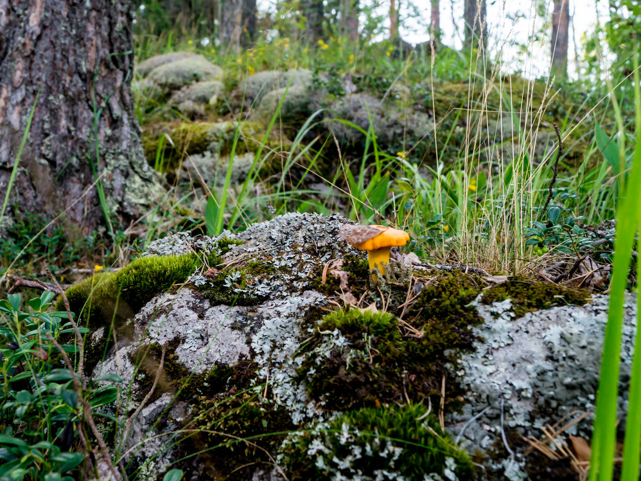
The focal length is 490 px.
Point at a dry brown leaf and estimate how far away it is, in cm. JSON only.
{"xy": [359, 233], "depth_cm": 33.3}
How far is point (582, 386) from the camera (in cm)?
27.0
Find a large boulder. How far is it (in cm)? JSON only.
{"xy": [341, 375], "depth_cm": 30.1}
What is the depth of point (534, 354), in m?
0.288
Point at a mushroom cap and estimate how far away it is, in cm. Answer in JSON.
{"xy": [372, 236], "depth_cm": 32.1}
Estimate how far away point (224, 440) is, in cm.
30.1
